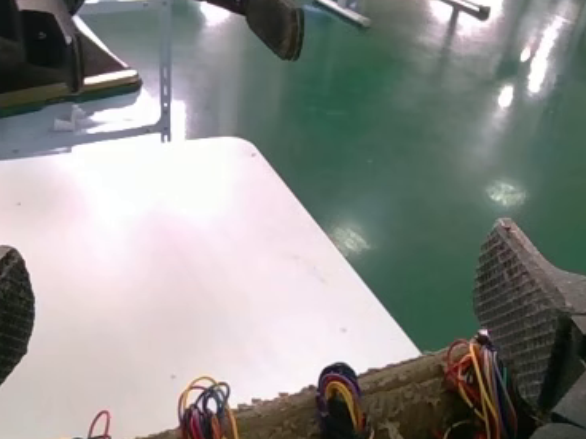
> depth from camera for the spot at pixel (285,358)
83.0 centimetres.
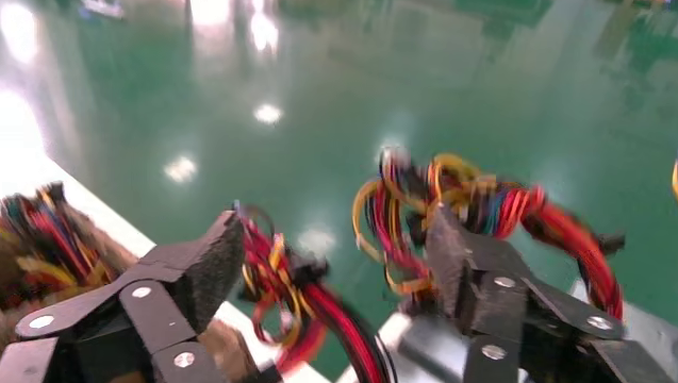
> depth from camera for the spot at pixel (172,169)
202.2 centimetres.
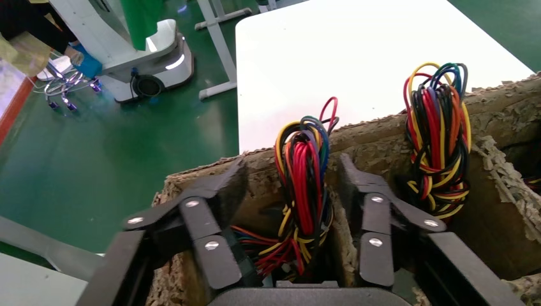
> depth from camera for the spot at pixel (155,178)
144.3 centimetres.
